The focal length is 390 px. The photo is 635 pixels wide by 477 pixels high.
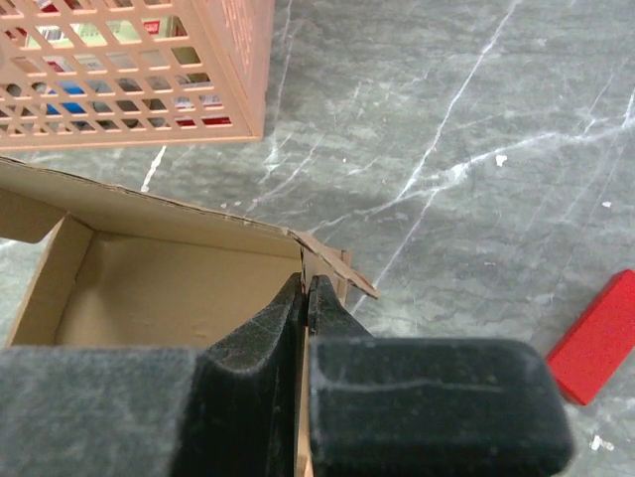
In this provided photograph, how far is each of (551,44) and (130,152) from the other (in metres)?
0.359

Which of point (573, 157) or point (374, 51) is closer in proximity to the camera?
point (573, 157)

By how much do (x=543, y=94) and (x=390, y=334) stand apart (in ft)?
0.732

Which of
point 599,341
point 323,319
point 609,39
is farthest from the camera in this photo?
point 609,39

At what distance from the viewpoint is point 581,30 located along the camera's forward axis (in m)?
0.322

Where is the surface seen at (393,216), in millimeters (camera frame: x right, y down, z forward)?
(49, -14, 279)

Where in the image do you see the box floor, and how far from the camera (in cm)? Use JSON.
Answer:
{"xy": [169, 289], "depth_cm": 27.3}

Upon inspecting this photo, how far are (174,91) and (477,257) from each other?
23.2cm

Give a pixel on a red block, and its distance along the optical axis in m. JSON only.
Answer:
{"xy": [601, 338], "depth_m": 0.225}

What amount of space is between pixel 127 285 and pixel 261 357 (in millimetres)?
242

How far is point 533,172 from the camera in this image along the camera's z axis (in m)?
0.281

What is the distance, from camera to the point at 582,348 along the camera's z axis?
22.5 centimetres

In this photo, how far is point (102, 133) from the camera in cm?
30.6

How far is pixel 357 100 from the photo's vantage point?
31.6 centimetres

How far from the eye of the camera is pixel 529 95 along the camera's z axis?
304 mm

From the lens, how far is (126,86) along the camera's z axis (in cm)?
26.5

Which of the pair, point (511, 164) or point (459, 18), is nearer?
point (511, 164)

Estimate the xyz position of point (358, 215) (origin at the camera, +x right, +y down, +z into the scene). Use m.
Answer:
(0.024, -0.015, 0.282)

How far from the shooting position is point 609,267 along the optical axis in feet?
0.830
